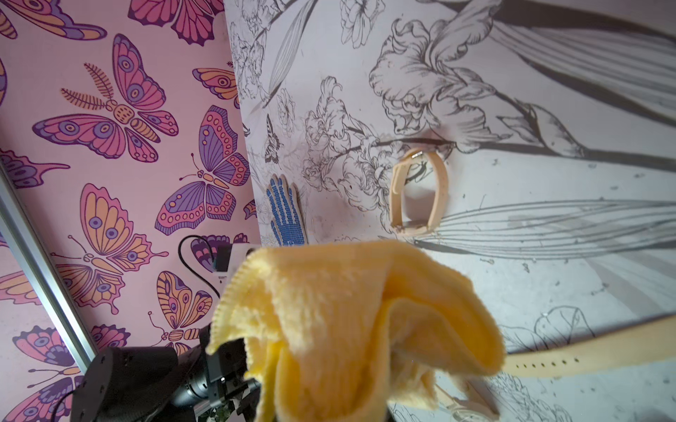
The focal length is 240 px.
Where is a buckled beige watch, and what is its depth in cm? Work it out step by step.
Position in the image: (419, 227)
Edge pixels: (389, 191), (448, 193)
Size in pixels = √((448 − 389)² + (193 − 191)²) = 59 px
Real size ≈ 4.7 cm
Depth = focal length × real size ÷ size in pixels = 240 × 4.7 ÷ 59 = 19.1 cm
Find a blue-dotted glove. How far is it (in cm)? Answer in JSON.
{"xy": [287, 224], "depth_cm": 43.6}
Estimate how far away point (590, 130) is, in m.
0.120
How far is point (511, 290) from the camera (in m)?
0.168
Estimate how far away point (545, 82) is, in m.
0.129
